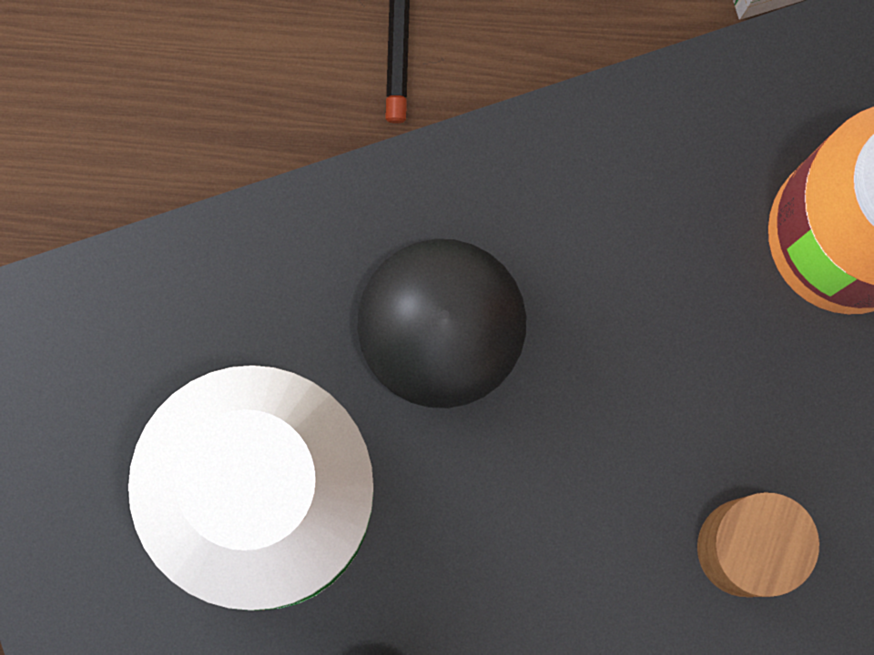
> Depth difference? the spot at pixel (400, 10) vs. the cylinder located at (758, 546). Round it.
16 in
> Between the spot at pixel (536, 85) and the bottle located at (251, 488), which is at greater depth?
The spot at pixel (536, 85)
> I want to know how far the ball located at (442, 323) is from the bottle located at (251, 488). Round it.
4 in
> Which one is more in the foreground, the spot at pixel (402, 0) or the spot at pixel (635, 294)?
The spot at pixel (635, 294)
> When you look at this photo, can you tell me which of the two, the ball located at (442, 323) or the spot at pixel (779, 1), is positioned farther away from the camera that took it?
The spot at pixel (779, 1)
